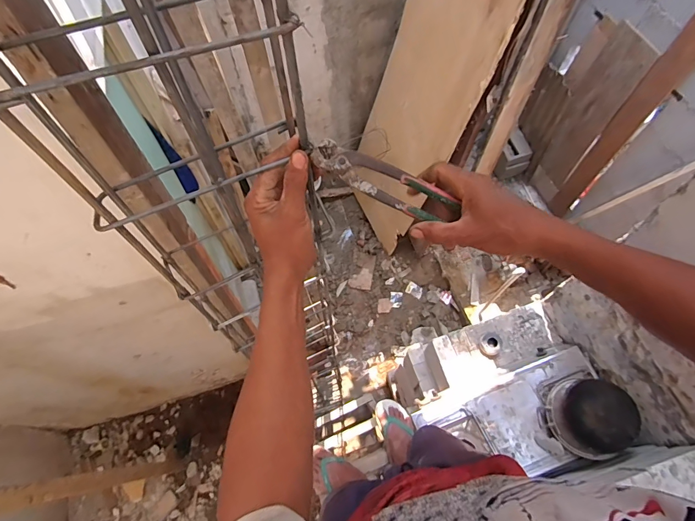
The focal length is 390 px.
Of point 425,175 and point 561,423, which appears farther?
point 561,423

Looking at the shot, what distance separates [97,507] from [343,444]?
4.654ft

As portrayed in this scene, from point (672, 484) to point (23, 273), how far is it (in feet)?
5.901

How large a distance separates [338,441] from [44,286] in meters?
1.870

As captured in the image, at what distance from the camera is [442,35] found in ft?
5.938

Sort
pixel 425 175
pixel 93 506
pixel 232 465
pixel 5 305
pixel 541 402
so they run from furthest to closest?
pixel 93 506 > pixel 541 402 > pixel 5 305 > pixel 425 175 > pixel 232 465

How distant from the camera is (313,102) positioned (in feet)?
8.512

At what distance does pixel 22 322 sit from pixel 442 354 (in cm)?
148.4

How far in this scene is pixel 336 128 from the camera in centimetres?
275.9

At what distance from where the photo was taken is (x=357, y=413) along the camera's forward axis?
2.477 m

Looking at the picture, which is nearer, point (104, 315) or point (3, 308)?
point (3, 308)

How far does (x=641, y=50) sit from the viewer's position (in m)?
1.990

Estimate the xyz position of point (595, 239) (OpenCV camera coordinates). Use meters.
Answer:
(0.236, -0.020, 0.372)

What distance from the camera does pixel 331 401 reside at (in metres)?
2.357

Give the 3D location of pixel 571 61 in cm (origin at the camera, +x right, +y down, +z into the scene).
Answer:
(136.0, -121.0, 236.9)

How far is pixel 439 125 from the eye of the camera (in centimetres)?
203.6

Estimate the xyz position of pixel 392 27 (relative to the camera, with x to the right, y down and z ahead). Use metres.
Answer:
(0.258, -1.345, 2.250)

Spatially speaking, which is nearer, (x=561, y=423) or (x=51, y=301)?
(x=51, y=301)

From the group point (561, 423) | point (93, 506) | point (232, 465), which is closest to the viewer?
point (232, 465)

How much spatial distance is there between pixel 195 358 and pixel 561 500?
1920 millimetres

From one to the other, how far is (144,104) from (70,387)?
1330 millimetres

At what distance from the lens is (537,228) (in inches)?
15.22

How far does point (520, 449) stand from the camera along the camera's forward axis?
1.390 metres
